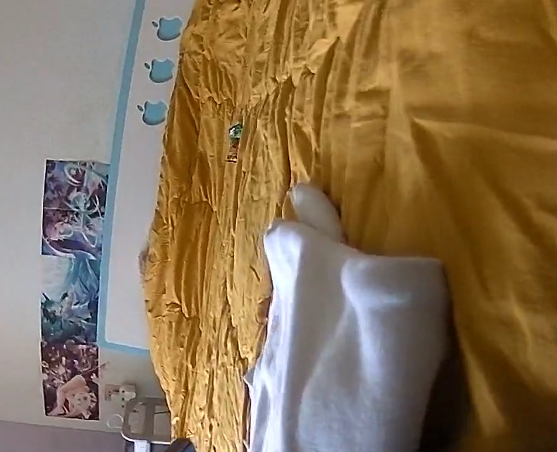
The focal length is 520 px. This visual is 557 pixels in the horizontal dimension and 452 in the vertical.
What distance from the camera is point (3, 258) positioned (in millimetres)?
2098

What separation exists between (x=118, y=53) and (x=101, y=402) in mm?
1582

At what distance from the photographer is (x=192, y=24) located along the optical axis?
1.75 m

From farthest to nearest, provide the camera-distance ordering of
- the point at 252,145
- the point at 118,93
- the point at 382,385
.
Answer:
the point at 118,93 → the point at 252,145 → the point at 382,385

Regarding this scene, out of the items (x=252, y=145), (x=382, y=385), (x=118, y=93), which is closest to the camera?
(x=382, y=385)

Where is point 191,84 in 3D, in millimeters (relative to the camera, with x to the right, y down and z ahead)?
(-293, -491, 1745)

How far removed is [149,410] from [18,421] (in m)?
0.79

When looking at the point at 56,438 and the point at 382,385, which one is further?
the point at 56,438

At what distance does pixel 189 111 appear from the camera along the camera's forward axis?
1752 millimetres

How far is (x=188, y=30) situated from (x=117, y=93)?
0.43 m

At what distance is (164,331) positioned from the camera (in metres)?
1.78

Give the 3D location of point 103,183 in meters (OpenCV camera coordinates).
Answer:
(-0.713, -0.193, 2.093)

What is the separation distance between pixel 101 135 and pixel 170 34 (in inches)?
19.29

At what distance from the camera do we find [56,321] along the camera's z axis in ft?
7.22

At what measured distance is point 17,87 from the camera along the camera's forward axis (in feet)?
6.38

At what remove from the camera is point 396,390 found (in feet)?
0.36

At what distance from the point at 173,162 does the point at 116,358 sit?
3.418ft

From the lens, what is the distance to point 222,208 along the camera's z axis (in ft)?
4.81

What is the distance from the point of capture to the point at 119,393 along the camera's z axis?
232.1 cm

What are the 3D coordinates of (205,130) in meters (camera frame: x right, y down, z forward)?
(-0.234, -0.314, 1.688)

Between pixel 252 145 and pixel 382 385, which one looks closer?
pixel 382 385

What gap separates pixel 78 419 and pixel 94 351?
396mm
